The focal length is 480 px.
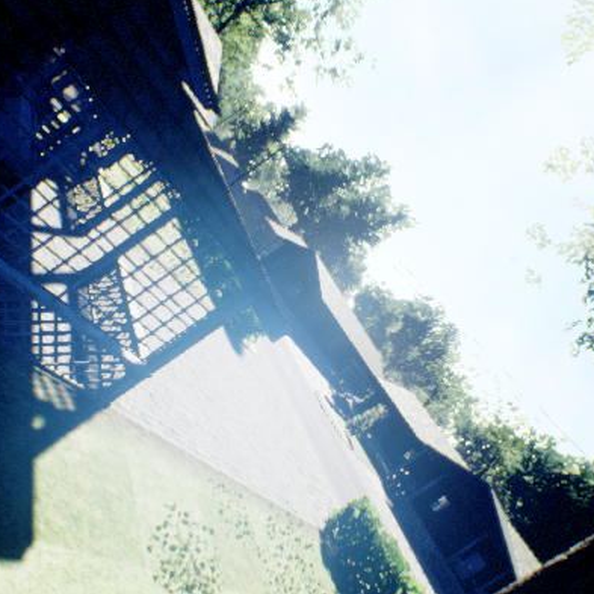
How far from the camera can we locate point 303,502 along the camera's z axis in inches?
607

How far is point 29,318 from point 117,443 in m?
2.59

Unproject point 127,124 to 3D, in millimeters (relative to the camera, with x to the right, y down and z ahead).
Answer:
(-1875, -1891, 5637)

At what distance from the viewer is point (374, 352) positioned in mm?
63824

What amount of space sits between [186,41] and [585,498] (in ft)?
187

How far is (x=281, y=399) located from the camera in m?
22.6

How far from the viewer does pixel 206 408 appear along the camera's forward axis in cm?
1311

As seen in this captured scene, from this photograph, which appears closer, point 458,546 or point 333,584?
point 333,584

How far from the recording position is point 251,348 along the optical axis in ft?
78.4

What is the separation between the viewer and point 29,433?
6.56 m

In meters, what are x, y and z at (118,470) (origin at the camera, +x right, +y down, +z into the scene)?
(-2.86, 2.83, 7.75)

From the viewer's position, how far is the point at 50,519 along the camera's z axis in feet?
19.3

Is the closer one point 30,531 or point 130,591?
point 30,531

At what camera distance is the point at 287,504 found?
45.9 feet

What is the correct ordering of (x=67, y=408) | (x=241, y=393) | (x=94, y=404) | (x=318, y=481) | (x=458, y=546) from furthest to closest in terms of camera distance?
(x=458, y=546), (x=318, y=481), (x=241, y=393), (x=94, y=404), (x=67, y=408)

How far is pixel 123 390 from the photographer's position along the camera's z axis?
8.54 meters

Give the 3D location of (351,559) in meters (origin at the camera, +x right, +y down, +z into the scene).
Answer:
(1.67, 8.06, 14.15)

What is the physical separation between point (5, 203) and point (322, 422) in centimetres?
2540

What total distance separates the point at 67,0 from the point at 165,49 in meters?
1.03

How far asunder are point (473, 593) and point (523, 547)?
1066 centimetres

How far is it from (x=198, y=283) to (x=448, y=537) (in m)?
29.5

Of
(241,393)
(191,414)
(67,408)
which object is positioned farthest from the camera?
(241,393)

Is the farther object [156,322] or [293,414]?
[293,414]
